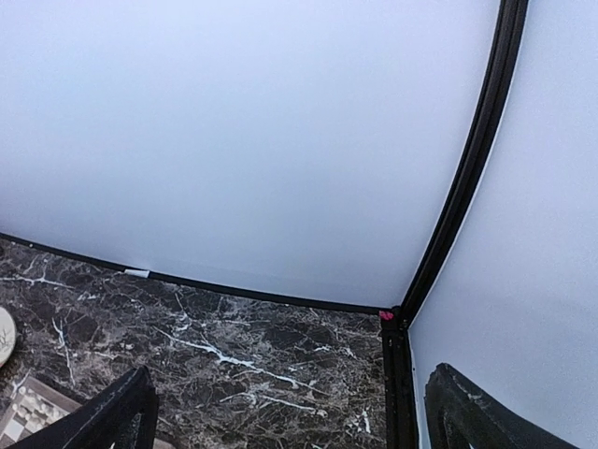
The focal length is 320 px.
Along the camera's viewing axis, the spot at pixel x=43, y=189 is 58.3 cm out.
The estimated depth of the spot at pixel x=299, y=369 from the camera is 50.2 cm.
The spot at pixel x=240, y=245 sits 59.5 cm from the camera.
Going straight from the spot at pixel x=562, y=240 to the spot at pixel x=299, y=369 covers 43.1 cm.
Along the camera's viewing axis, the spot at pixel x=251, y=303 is 61.1 cm out.
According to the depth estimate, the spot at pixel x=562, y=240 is 23.7 cm from the camera.
